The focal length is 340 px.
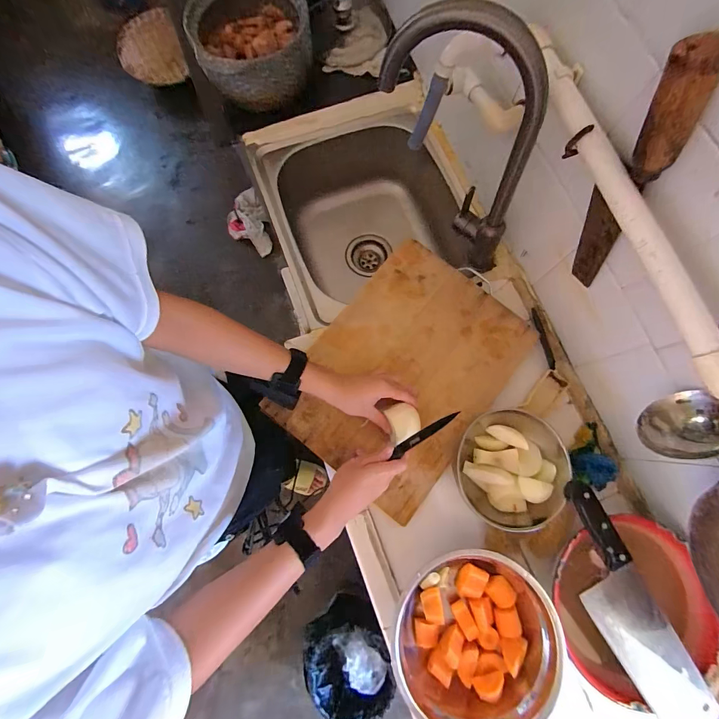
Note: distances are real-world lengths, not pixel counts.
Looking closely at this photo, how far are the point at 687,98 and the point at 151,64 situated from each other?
6.323 ft

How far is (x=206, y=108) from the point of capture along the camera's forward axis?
1.586 m

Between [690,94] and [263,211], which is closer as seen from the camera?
[690,94]

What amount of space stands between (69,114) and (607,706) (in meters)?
2.574

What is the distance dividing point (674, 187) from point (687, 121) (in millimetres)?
60

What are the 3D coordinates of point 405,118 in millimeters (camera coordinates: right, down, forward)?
(96, -501, 709)

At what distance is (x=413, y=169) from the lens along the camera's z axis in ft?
2.608

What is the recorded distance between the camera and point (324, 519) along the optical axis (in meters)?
0.386

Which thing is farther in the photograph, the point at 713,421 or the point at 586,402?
the point at 586,402

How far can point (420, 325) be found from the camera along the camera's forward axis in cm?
56.1

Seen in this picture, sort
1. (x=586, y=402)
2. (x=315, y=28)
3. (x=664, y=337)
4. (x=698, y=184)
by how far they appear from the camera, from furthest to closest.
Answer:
(x=315, y=28) → (x=586, y=402) → (x=664, y=337) → (x=698, y=184)

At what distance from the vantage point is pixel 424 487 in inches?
19.78

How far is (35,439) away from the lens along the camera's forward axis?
190 millimetres

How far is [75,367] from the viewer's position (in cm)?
21.5

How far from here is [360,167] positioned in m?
0.794

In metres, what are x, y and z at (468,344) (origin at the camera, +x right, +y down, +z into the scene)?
(0.179, -0.024, 0.559)

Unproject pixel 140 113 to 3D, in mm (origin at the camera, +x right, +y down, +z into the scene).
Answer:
(-1014, -1141, 1581)

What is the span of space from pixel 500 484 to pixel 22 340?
1.657 ft

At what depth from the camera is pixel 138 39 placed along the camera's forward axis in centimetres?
140.0

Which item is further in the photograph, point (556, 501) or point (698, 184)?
point (556, 501)

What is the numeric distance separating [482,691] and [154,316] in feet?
1.912

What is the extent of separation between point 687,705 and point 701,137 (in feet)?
2.057

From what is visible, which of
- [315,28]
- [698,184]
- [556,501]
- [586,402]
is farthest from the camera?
[315,28]
